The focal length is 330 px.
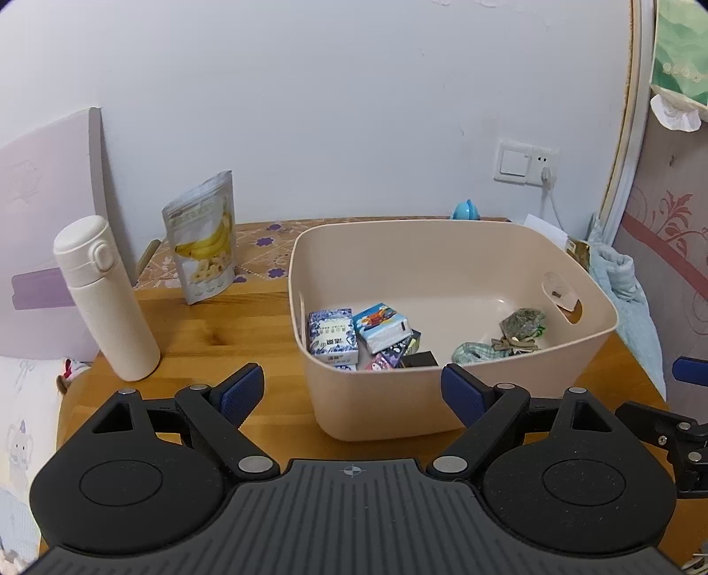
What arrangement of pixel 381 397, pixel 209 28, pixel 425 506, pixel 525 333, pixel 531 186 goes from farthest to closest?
pixel 531 186 → pixel 209 28 → pixel 525 333 → pixel 381 397 → pixel 425 506

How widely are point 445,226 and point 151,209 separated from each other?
1.832ft

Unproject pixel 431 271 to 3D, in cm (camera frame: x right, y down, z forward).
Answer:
(9.7, -2.2, 40.0)

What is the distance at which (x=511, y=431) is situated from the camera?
77mm

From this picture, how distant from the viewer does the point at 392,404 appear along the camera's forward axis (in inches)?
8.62

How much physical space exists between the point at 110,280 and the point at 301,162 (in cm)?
41.5

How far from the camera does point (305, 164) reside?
1.874ft

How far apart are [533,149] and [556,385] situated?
565 mm

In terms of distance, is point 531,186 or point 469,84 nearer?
point 469,84

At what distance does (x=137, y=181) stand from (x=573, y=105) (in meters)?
0.945

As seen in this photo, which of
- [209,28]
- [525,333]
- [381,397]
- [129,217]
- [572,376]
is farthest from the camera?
[129,217]

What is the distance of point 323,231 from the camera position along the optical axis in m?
0.347

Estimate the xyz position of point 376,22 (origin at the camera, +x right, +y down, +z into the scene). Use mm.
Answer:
(40, -457, 425)

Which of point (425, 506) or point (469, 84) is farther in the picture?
point (469, 84)

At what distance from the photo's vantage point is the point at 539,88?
0.514 meters

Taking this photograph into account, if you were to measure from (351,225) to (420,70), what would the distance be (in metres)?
0.371

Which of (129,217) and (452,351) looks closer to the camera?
(452,351)

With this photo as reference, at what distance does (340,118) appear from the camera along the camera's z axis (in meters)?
0.529

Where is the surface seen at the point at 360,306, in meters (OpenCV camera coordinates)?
(0.009, 0.021, 0.411)

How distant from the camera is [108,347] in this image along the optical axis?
27.3cm

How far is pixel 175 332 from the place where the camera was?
0.375 meters

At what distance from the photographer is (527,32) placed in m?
0.436

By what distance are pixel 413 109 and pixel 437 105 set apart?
0.162ft
